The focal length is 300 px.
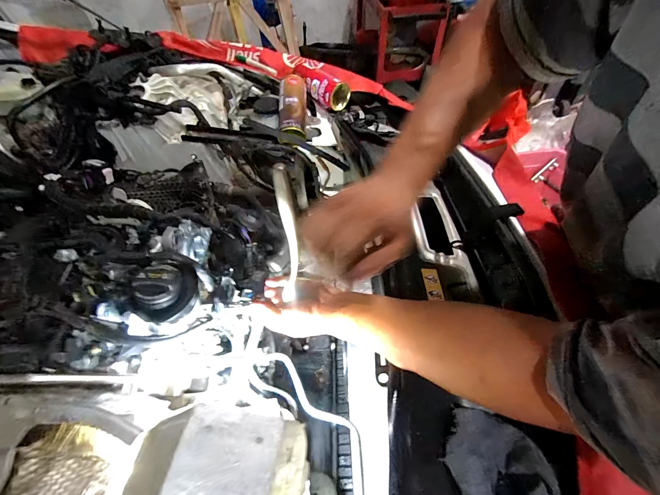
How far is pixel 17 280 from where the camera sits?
0.341 m

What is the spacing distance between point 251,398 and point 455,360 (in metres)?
0.343

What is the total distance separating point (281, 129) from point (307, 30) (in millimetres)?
2042

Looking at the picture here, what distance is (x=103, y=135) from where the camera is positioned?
2.357 ft

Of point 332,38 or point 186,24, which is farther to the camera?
point 332,38

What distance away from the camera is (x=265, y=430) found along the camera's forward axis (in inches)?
11.56

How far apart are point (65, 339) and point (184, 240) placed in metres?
0.179

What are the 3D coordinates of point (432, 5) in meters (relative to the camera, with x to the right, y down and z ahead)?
(0.590, -1.399, 1.734)

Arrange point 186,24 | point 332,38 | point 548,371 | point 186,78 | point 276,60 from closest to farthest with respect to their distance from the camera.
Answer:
point 548,371, point 186,78, point 276,60, point 186,24, point 332,38

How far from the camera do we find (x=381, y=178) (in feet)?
0.970

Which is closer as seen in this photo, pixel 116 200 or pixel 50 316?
pixel 50 316

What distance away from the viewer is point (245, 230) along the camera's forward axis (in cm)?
56.9

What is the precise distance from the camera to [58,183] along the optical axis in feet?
2.041

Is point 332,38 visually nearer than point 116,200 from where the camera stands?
No

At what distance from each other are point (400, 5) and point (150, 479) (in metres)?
2.201

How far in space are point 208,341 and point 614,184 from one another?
53.7cm

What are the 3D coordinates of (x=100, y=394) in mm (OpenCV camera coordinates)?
(-250, 160, 327)

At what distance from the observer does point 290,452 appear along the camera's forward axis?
295 mm

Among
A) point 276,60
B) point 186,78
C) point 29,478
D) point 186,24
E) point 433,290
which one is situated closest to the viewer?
point 29,478

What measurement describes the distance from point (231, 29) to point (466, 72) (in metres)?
2.101

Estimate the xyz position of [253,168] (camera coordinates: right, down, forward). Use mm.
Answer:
(-223, -232, 879)

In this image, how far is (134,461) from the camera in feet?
0.911

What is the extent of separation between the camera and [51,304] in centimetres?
34.1
